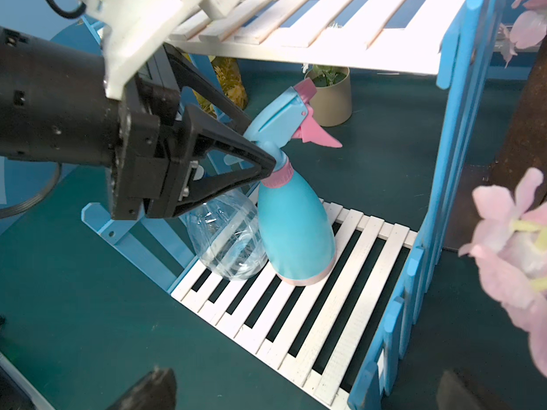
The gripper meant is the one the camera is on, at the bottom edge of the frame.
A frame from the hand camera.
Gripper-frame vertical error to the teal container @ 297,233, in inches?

down by 2.1

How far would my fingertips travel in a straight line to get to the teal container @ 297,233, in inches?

8.6

